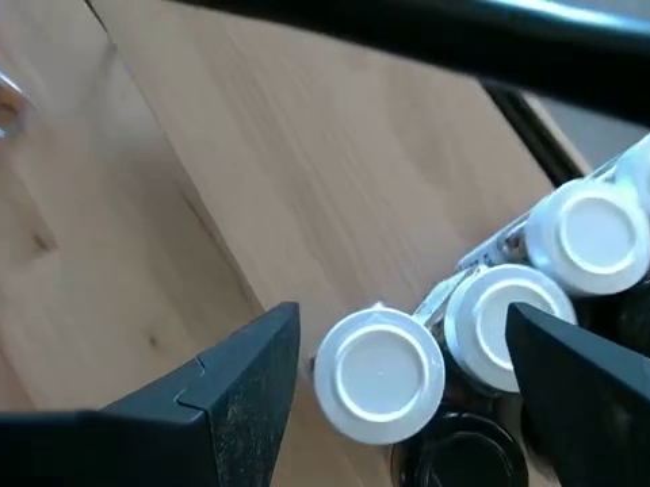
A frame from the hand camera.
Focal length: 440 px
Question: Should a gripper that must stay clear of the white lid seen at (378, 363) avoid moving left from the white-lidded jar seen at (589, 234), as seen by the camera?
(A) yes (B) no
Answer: A

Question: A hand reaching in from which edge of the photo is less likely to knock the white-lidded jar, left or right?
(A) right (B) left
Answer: B

